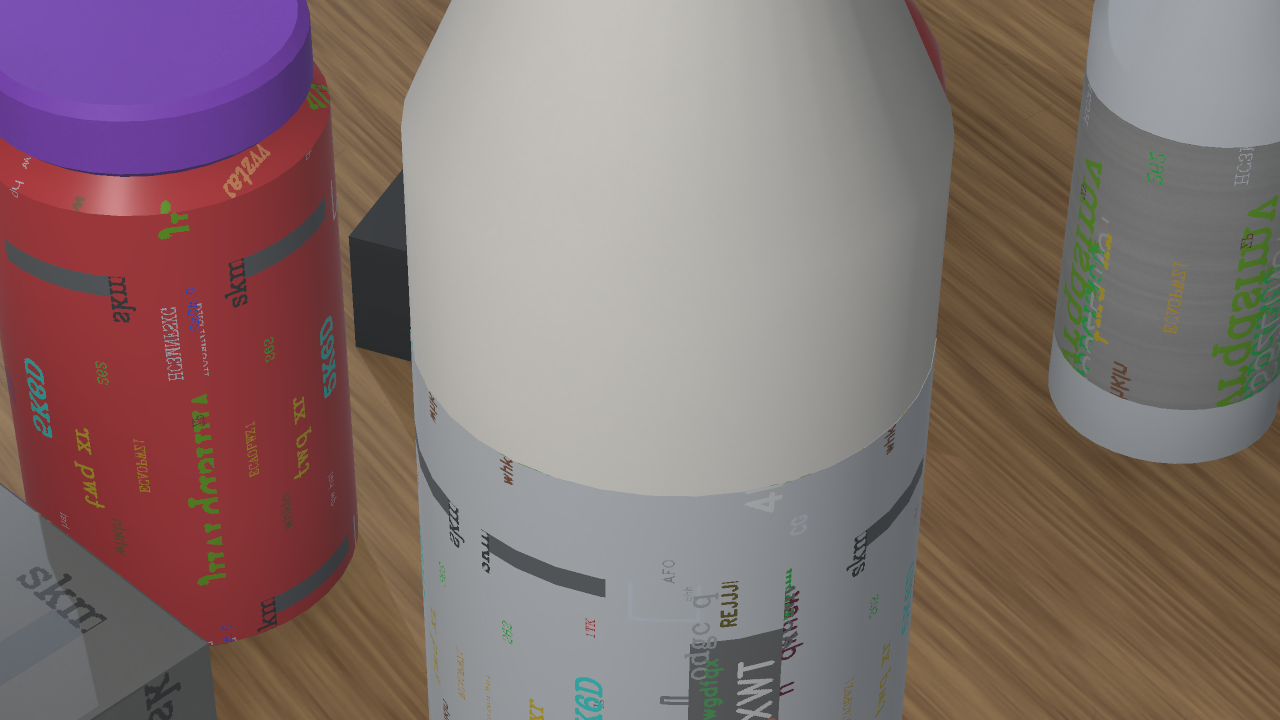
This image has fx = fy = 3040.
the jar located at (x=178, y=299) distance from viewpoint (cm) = 54.0
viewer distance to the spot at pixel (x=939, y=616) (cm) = 61.0
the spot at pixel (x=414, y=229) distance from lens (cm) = 41.6
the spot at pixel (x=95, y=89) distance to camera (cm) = 52.1
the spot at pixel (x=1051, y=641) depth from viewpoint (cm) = 60.5
